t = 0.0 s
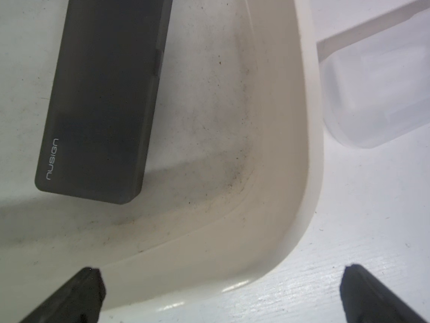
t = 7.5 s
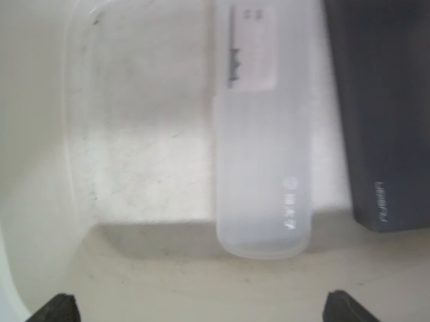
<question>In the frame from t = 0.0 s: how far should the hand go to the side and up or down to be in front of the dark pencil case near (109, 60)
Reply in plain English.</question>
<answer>8.0 cm to the left and 5.2 cm up in the gripper frame.</answer>
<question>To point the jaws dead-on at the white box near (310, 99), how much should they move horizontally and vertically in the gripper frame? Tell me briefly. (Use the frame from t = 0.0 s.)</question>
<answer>4.3 cm to the right and 4.5 cm up, roughly.</answer>
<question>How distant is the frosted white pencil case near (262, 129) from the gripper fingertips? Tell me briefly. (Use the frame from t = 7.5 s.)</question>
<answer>Something like 15.7 cm.</answer>
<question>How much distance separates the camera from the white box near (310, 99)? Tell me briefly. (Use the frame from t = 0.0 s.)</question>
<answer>The white box near (310, 99) sits about 12.7 cm away.</answer>
